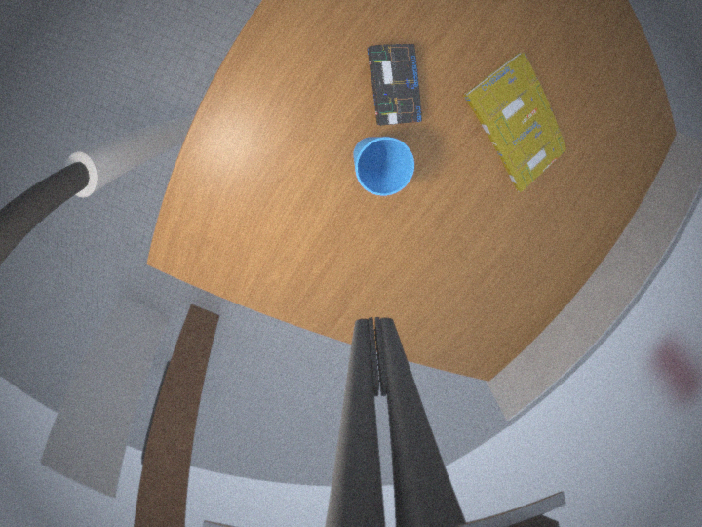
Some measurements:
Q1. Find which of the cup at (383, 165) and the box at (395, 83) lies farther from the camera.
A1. cup

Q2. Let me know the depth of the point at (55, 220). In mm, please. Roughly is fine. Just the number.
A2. 1043

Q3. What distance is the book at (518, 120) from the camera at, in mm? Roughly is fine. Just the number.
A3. 443

